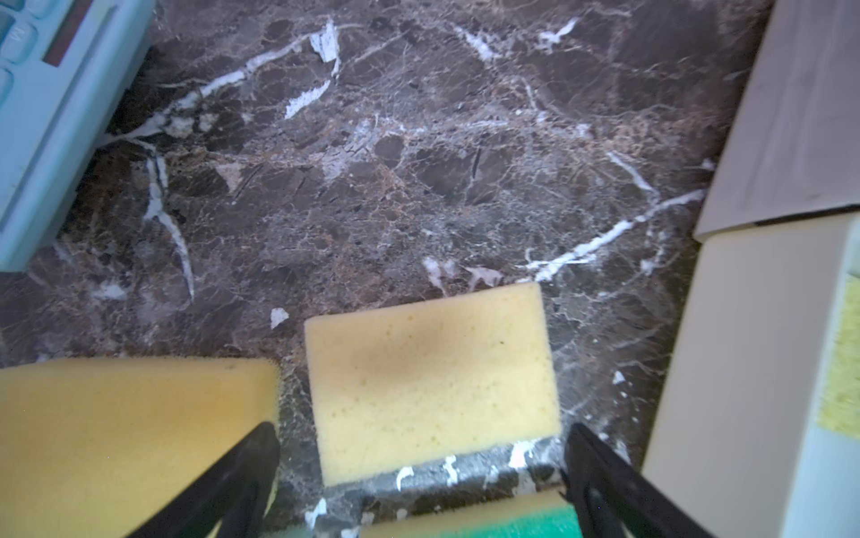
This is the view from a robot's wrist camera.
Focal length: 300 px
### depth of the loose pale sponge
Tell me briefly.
Estimated at 141 mm.

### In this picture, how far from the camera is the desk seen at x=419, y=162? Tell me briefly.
Close to 167 mm.

